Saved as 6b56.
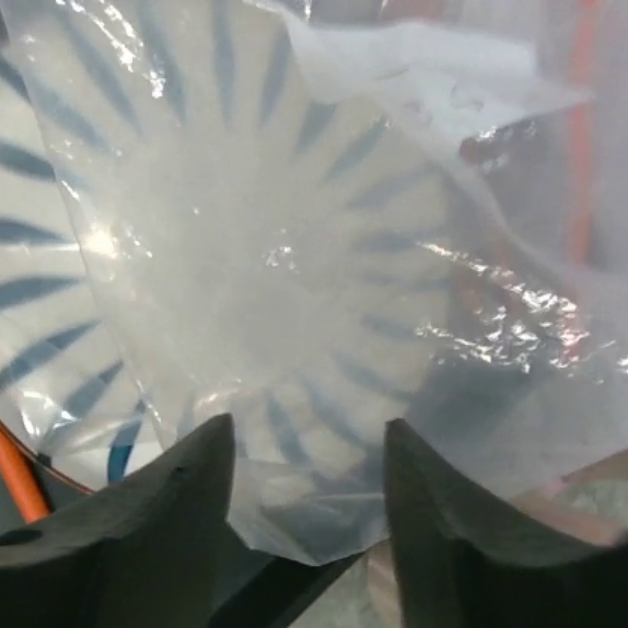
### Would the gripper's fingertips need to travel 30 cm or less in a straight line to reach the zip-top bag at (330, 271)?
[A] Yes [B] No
A

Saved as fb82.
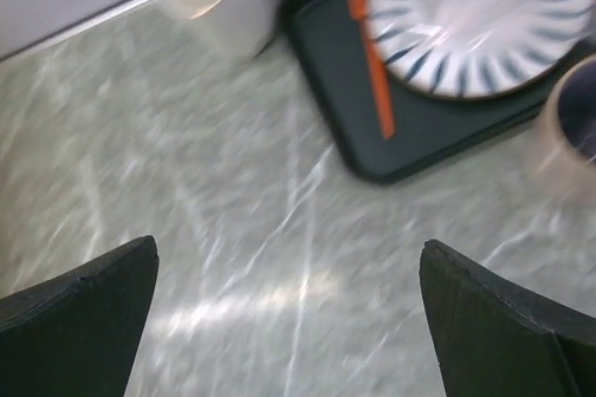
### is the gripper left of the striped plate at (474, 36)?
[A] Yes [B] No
A

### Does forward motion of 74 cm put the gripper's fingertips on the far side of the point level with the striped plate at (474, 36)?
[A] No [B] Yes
B

